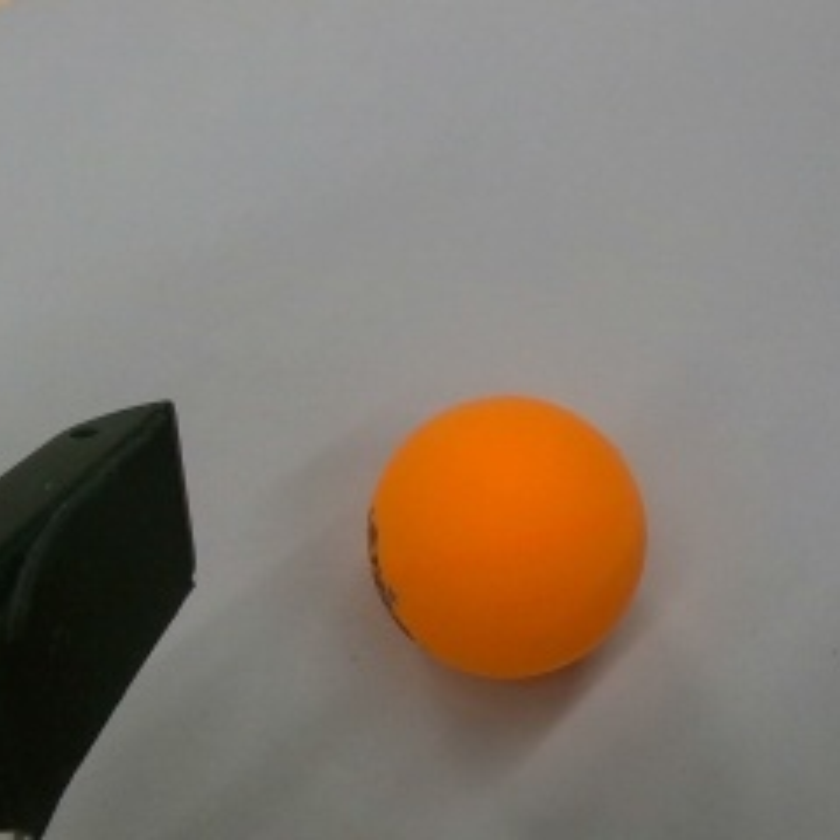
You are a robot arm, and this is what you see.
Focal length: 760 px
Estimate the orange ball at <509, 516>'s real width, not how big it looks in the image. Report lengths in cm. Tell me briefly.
I'd estimate 3.8 cm.
